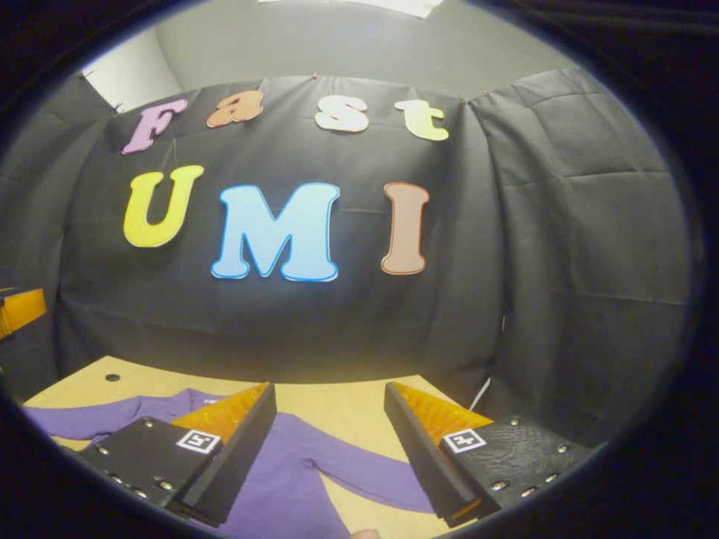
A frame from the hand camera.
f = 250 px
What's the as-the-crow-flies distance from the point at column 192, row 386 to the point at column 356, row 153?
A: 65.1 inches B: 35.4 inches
B: 35.4 inches
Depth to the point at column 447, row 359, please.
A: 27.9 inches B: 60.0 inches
A: 27.9 inches
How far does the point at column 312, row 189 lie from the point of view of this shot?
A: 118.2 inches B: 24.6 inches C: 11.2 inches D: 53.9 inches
B: 24.6 inches
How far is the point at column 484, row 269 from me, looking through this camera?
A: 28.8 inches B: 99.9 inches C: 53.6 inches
A: 28.8 inches
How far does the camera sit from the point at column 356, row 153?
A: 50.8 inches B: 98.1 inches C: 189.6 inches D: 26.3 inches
D: 26.3 inches
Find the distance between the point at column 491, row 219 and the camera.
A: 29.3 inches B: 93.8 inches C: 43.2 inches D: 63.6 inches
A: 29.3 inches
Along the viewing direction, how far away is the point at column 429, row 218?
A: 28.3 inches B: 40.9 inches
A: 28.3 inches
